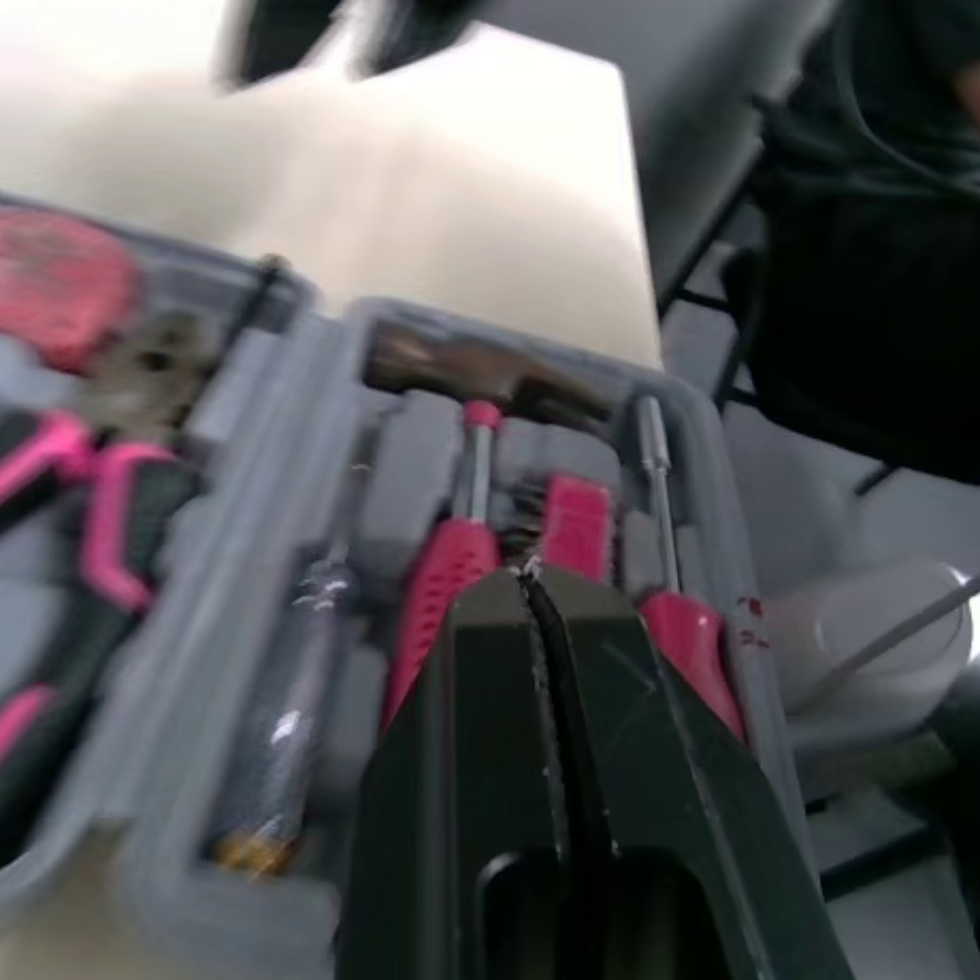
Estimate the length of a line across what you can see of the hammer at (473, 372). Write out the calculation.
Real size ~ 7.4 cm
Endpoints: (371, 352), (611, 400)
Size in pixels = sqrt((611 - 371)**2 + (400 - 352)**2) = 245 px
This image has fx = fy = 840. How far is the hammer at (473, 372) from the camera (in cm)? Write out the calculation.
Distance = focal length * real size / size in pixels = 840 * 7.4 / 245 = 25.4 cm
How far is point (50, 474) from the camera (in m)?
0.18
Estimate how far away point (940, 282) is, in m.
0.81
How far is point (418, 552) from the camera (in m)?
0.20
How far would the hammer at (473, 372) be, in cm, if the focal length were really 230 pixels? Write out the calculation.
Distance = focal length * real size / size in pixels = 230 * 7.4 / 245 = 6.9 cm
